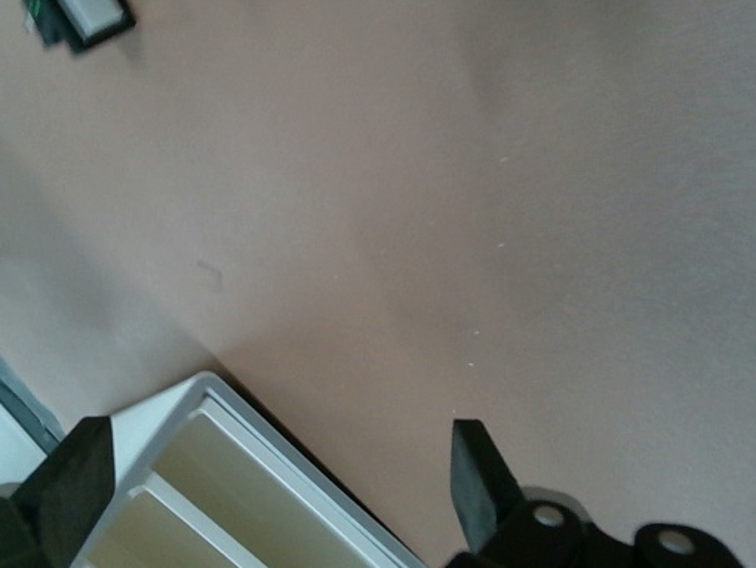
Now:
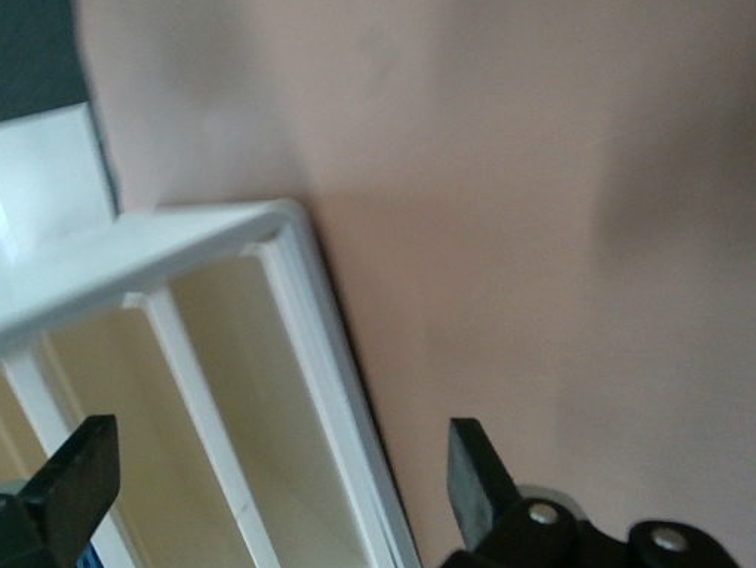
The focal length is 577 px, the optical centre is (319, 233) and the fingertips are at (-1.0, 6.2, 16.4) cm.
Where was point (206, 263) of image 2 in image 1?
[171, 439]
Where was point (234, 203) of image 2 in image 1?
[166, 389]
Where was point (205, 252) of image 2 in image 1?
[167, 432]
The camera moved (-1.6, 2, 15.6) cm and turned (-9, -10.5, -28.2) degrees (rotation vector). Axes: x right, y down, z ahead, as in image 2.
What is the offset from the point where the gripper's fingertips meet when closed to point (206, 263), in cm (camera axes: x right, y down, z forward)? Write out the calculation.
Match in image 1: (171, 439)
Lens distortion: small, but the point shifts too little to triangulate reliably
Depth ~ 29.6 cm
Right of the camera = (x - centre x) * depth / focal length = (206 - 319) * 29.6 / 577 = -5.8 cm
Down from the camera = (y - centre y) * depth / focal length = (263 - 233) * 29.6 / 577 = 1.5 cm
Offset = (right, down, depth) - fingertips = (-5.8, 1.5, 29.6) - (-1.0, 6.2, 16.4) = (-4.8, -4.7, 13.2) cm
Between the fingers? no
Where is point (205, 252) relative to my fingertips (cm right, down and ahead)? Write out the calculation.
Match in image 1: (167, 432)
Lens distortion: small, but the point shifts too little to triangulate reliably
Depth ~ 29.1 cm
Right of the camera = (x - centre x) * depth / focal length = (205 - 319) * 29.1 / 577 = -5.7 cm
Down from the camera = (y - centre y) * depth / focal length = (252 - 233) * 29.1 / 577 = 1.0 cm
Offset = (right, down, depth) - fingertips = (-5.7, 1.0, 29.1) - (-1.0, 6.2, 16.4) = (-4.7, -5.2, 12.7) cm
Between the fingers? no
